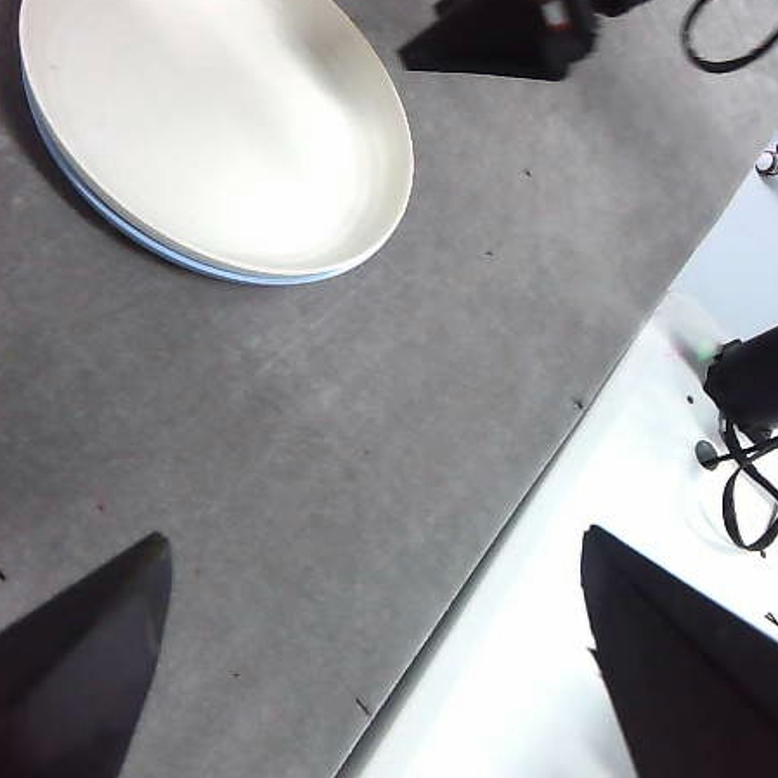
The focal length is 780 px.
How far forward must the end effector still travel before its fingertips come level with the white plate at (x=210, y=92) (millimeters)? 336 mm
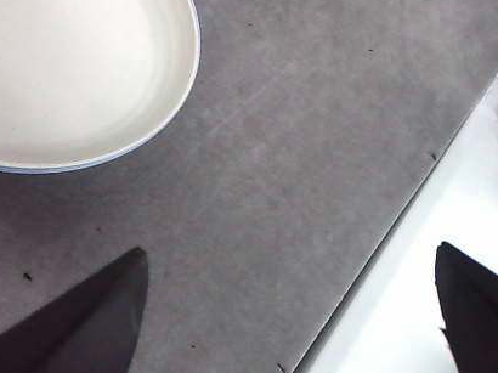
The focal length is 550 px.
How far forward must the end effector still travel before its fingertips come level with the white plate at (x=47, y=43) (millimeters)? 224 mm
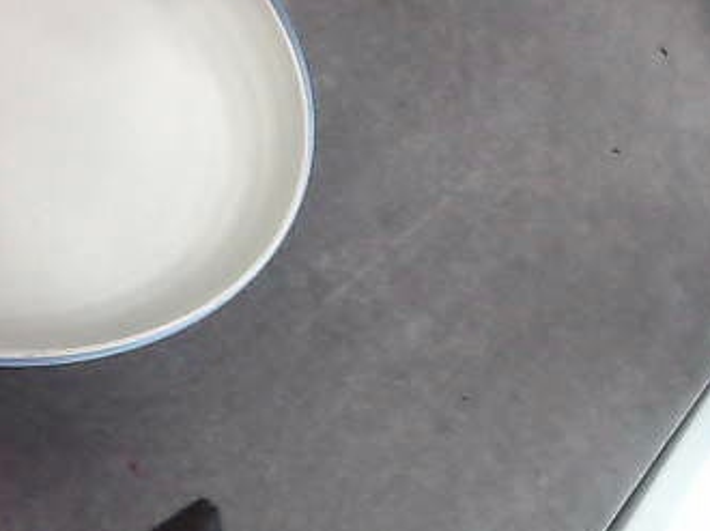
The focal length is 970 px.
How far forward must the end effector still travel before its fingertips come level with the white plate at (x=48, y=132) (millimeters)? 205 mm
